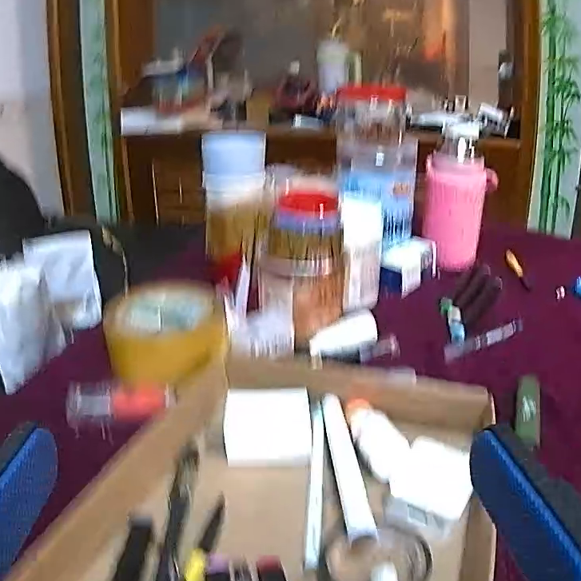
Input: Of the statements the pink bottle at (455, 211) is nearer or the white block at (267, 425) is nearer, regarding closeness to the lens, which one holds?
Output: the white block is nearer
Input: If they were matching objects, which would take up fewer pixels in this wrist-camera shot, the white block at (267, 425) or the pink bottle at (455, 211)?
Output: the pink bottle
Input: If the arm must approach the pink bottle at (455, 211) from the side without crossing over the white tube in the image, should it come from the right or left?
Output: right
